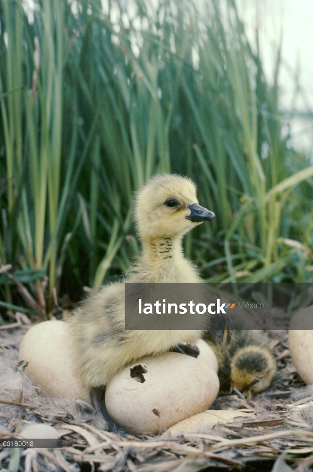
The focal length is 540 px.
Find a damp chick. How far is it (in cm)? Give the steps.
Location: (152, 266)
Endpoints: (92, 387), (188, 179)
Apparent size = √((188 - 92)² + (387 - 179)²) = 229 px
Physical size ≈ 17.3 cm
Distance = focal length × physical size / apparent size = 540 × 17.3 / 229 = 40.8 cm
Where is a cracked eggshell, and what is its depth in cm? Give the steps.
Location: (160, 392)
Endpoints: (106, 408), (217, 375)
Apparent size = √((217 - 106)² + (408 - 375)²) = 116 px
Physical size ≈ 8.0 cm
Distance = focal length × physical size / apparent size = 540 × 8.0 / 116 = 37.2 cm
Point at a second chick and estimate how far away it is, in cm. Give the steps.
Location: (242, 360)
Endpoints: (219, 330), (265, 389)
Apparent size = √((265 - 219)² + (389 - 330)²) = 75 px
Physical size ≈ 6.2 cm
Distance = focal length × physical size / apparent size = 540 × 6.2 / 75 = 44.6 cm
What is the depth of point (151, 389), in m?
0.373
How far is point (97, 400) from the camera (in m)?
0.414
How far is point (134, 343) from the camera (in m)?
0.391
